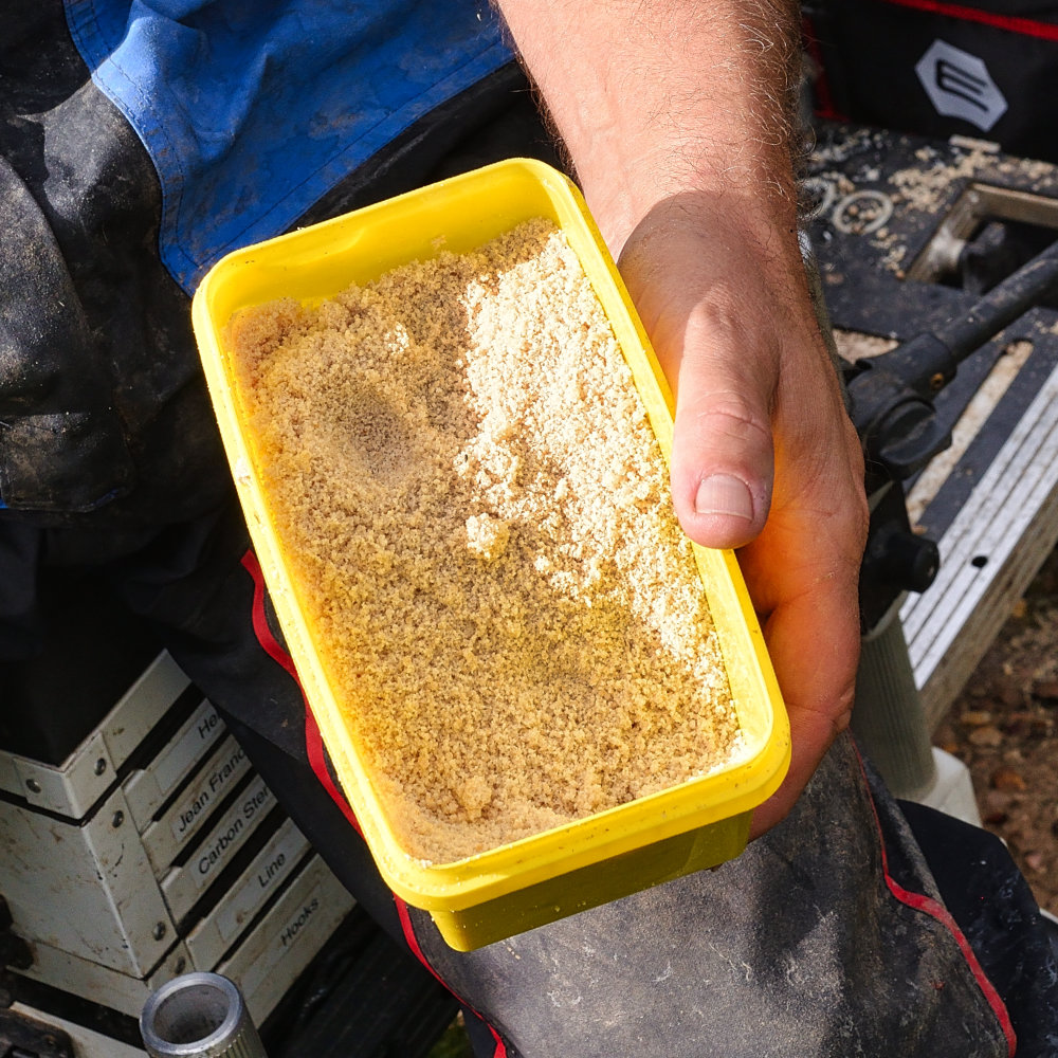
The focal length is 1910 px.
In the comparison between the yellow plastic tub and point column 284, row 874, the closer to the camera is the yellow plastic tub.
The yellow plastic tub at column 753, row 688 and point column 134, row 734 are 24.9 centimetres apart.
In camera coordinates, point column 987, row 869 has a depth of 65.3 centimetres.
